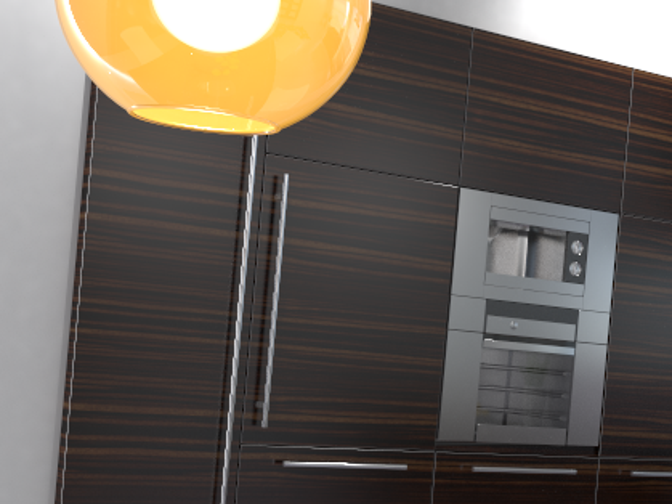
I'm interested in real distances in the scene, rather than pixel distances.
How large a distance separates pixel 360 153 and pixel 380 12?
0.51m

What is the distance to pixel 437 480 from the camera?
5309 millimetres

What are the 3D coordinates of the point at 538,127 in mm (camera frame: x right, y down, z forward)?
(787, -486, 5544)

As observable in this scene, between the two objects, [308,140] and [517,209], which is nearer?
[308,140]

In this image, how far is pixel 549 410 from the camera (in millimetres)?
5566

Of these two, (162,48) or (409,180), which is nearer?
(162,48)

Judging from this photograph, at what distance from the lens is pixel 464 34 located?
5.38 m

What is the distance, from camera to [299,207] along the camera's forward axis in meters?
5.04

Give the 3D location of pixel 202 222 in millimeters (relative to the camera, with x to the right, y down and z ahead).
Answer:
(-438, -95, 4866)

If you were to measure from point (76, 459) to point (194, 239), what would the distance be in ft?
2.67

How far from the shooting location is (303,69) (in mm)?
1602

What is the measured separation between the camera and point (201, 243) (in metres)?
4.86

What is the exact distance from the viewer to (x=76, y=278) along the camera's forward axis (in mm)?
4698

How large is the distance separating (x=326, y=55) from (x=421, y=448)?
12.4ft

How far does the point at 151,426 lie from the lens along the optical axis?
15.6 feet

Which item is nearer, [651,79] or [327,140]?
[327,140]

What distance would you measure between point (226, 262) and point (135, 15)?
11.0 feet

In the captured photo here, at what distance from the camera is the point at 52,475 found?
4.67m

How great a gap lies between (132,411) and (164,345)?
0.24 meters

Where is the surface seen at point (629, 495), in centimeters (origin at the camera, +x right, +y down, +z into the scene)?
(121, 101, 577)

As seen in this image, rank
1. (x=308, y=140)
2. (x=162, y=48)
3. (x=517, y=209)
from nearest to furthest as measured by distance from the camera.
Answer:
(x=162, y=48) → (x=308, y=140) → (x=517, y=209)

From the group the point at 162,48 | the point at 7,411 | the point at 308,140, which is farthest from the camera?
the point at 308,140

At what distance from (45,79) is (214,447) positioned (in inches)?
51.5
